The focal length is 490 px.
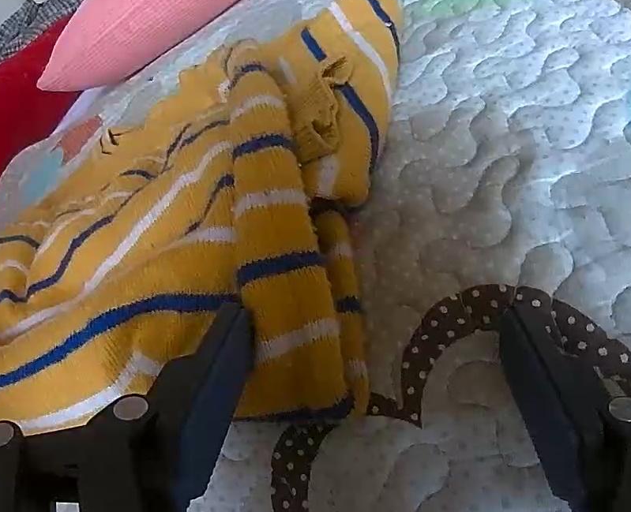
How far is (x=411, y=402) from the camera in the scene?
0.125 m

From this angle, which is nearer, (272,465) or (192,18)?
(272,465)

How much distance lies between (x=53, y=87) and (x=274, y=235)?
2.185ft

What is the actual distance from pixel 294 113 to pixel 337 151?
26 millimetres

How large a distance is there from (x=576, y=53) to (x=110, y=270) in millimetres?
217

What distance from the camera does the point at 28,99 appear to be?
0.788m

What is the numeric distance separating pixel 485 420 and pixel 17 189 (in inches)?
27.44

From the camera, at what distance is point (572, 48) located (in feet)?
0.565

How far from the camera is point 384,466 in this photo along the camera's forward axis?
0.118m

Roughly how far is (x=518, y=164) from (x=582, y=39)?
0.253 ft

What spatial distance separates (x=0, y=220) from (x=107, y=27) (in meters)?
0.304

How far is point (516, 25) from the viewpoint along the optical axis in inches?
8.04

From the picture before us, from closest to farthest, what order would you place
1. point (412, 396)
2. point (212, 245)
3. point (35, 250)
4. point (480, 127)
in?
point (412, 396) < point (212, 245) < point (480, 127) < point (35, 250)

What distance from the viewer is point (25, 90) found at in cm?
79.1

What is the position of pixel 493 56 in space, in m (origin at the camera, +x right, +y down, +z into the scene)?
(0.082, -0.092, 0.200)

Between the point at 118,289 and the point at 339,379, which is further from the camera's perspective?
the point at 118,289

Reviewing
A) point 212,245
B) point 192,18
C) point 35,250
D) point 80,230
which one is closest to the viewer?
point 212,245

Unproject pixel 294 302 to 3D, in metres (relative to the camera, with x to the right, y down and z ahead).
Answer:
(-0.006, 0.013, 0.130)

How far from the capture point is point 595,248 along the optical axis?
4.70 inches

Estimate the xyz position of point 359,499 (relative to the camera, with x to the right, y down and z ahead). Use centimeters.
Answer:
(1.0, 6.5, 11.7)

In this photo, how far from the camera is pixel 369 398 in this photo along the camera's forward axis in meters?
0.133

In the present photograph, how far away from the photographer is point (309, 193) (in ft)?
0.530

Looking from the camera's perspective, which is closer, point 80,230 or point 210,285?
point 210,285
